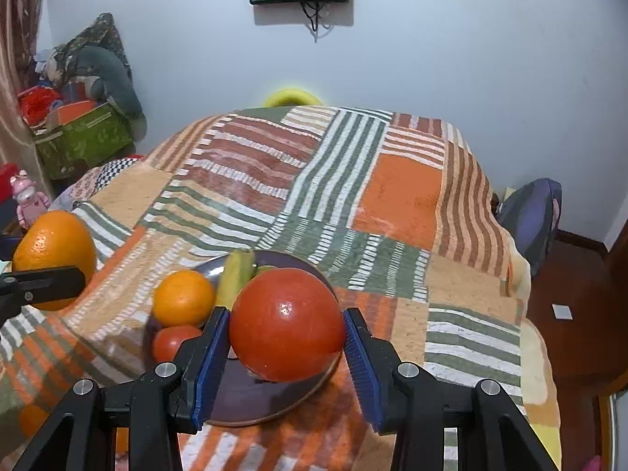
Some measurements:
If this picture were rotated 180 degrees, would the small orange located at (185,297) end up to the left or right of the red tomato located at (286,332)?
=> Right
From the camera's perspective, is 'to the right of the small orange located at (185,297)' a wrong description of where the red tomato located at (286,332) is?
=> No
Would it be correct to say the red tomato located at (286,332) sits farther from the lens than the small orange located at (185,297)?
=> No
